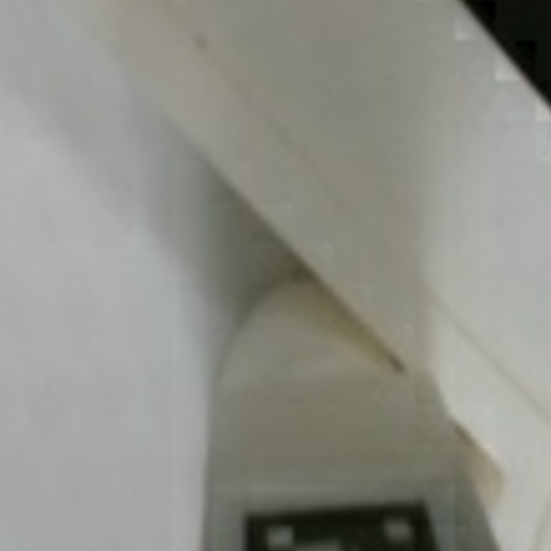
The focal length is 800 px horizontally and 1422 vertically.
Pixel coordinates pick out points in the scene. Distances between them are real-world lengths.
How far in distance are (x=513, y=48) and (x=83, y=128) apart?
0.071m

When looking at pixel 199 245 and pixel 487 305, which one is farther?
pixel 199 245

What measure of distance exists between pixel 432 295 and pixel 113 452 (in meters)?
0.058

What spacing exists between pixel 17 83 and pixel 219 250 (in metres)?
0.035

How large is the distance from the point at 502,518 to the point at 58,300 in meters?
0.073

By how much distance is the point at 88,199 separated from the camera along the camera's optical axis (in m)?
0.130

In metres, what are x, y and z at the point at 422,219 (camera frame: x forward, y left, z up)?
(0.105, -0.019, 0.004)

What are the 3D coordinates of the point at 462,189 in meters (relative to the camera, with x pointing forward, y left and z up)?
(0.105, -0.025, 0.006)

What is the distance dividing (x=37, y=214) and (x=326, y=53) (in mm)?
54

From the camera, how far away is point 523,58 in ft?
0.434

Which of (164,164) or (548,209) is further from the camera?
(164,164)

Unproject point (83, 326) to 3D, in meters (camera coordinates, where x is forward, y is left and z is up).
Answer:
(0.133, 0.032, -0.005)

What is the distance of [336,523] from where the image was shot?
0.077 metres

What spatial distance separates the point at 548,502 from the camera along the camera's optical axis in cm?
11.2

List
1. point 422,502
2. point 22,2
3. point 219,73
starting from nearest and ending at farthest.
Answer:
point 422,502 → point 219,73 → point 22,2

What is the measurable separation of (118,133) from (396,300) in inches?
1.93

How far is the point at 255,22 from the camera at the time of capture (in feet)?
0.331

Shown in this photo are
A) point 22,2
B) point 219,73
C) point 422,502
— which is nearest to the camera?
point 422,502

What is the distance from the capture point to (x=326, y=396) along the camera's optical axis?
0.095 metres

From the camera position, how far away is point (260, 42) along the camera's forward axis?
3.98 inches

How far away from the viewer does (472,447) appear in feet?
0.362

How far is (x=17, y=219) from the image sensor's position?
0.130 metres

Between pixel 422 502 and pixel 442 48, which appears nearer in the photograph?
pixel 422 502
